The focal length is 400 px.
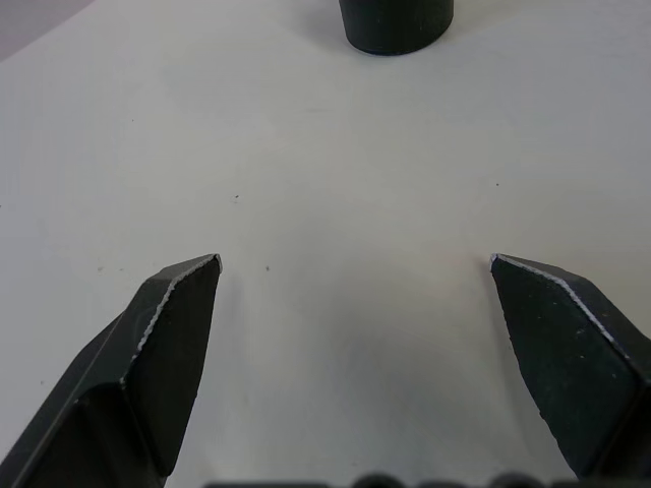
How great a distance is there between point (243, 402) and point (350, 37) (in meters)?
0.15

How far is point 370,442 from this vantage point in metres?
0.09

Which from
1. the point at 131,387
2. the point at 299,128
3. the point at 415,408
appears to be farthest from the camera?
the point at 299,128

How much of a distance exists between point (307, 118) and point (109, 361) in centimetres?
12.1

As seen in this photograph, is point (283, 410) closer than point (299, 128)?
Yes

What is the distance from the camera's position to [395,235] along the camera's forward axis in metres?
0.12

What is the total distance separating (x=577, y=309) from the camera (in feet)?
0.22

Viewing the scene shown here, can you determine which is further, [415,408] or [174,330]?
[415,408]

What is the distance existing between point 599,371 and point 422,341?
44mm

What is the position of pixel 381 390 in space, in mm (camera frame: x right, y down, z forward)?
(14, 37, 100)

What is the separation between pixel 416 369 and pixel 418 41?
13.2cm

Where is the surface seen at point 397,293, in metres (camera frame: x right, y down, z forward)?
(0.020, 0.014, 0.111)

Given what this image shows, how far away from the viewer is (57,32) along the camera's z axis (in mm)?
293

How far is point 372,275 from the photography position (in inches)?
4.57

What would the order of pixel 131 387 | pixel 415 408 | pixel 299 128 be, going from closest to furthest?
pixel 131 387 < pixel 415 408 < pixel 299 128

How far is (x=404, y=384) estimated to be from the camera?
99mm

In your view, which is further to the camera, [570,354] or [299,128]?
[299,128]

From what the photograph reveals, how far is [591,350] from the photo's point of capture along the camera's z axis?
2.54 inches

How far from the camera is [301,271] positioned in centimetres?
12.2

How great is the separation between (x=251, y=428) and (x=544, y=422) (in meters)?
0.07

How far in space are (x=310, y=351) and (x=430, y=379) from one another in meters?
0.03

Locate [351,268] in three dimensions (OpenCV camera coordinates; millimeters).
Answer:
(8, 8, 119)

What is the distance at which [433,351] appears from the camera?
0.10 meters
